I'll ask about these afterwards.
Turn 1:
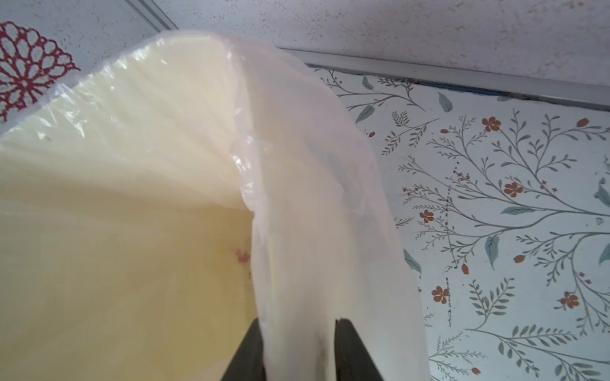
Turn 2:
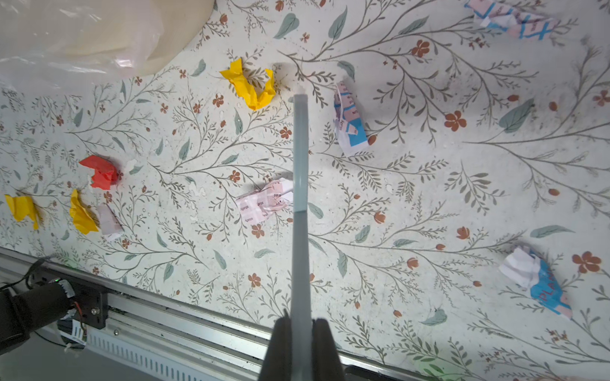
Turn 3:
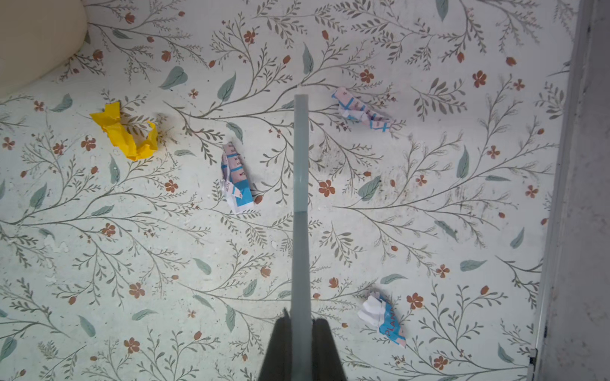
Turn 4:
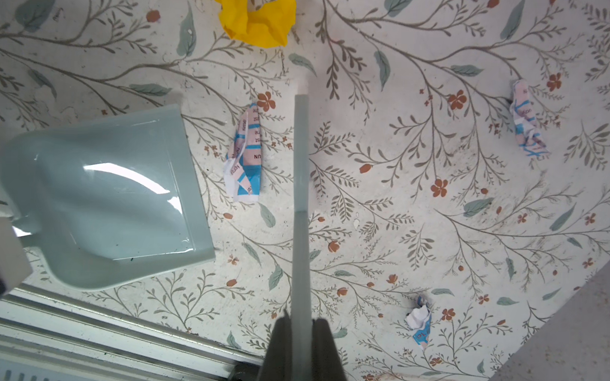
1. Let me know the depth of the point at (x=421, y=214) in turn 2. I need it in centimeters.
The depth is 26.4 centimetres.
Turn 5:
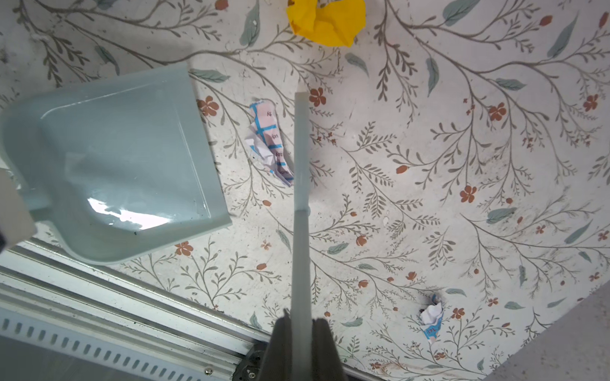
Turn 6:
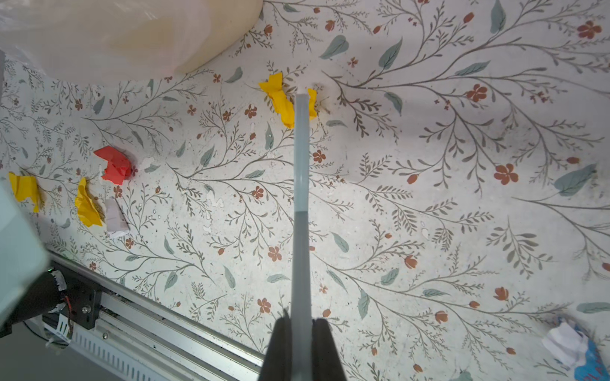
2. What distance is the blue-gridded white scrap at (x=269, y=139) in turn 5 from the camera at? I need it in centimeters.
Roughly 21.5 centimetres.
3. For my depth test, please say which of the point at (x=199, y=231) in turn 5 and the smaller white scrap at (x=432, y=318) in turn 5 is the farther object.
Probably the smaller white scrap at (x=432, y=318) in turn 5.
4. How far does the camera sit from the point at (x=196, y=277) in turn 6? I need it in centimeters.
34.6 centimetres.
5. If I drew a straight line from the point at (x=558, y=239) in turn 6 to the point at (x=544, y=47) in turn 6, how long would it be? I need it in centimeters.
Best guess: 15.9 centimetres.
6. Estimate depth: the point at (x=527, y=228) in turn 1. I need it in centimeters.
Close to 26.2 centimetres.
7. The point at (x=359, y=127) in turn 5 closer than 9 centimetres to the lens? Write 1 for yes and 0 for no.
0
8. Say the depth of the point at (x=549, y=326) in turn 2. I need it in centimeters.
Roughly 23.7 centimetres from the viewpoint.
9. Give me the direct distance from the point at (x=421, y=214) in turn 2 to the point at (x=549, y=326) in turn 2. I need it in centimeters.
Roughly 14.6 centimetres in a straight line.
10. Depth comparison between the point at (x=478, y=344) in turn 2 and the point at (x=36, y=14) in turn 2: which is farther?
The point at (x=478, y=344) in turn 2 is further away.
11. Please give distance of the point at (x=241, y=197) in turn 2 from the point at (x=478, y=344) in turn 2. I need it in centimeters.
It's about 30.0 centimetres.
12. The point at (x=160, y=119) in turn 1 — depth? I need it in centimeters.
Approximately 14.9 centimetres.
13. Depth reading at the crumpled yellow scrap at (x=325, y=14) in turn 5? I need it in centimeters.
Around 18.1 centimetres.
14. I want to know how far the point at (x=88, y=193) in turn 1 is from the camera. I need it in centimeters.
It's 18.6 centimetres away.
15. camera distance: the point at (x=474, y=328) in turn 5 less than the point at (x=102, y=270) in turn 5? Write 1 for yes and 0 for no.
0
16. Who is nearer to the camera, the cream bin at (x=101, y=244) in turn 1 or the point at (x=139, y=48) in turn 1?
The point at (x=139, y=48) in turn 1 is nearer the lens.
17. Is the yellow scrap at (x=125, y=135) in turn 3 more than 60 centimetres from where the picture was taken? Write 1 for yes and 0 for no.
0
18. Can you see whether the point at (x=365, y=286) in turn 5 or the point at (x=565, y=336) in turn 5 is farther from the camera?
Farther: the point at (x=565, y=336) in turn 5
